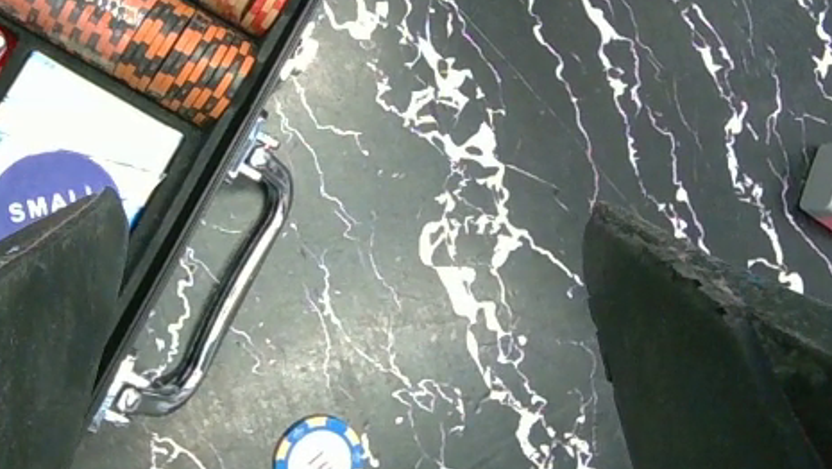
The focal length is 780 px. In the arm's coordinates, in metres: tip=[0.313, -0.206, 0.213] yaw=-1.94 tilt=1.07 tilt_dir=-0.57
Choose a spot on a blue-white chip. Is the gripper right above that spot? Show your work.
Blue-white chip: at (319, 453)
Going straight down, the gripper lands at: (197, 227)
Offset right in the image ~ 0.056 m
Offset up in the image ~ -0.097 m
Image right, in the arm's axes = (cos(yaw), sin(yaw)) = (cos(-1.94), sin(-1.94)) = (-0.361, -0.933)
Image up, in the arm's axes = (-sin(yaw), cos(yaw)) = (0.933, -0.361)
Move = offset right * image right + offset up * image up = 0.056 * (-0.361, -0.933) + (-0.097) * (0.933, -0.361) = (-0.111, -0.017) m
Goal = tip + move = (0.313, -0.206) + (-0.111, -0.017) = (0.202, -0.223) m
Distance to move = sqrt((-0.111)**2 + (-0.017)**2) = 0.112 m
Lined up (within 0.02 m)? 0.112 >= 0.02, so no
